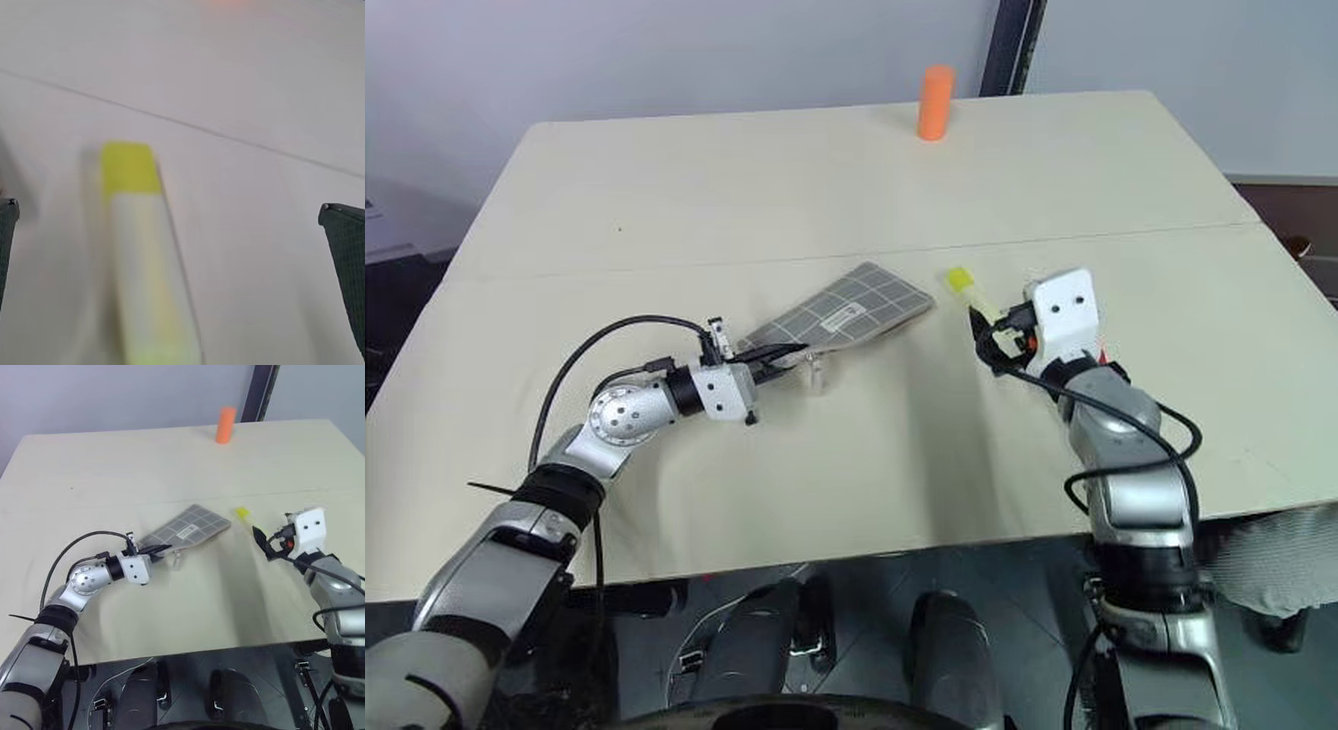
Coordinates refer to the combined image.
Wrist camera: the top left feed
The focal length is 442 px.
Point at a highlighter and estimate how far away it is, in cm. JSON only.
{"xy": [146, 258], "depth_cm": 17.8}
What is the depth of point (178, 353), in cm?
15.5
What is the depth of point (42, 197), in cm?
20.4
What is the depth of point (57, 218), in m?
0.195
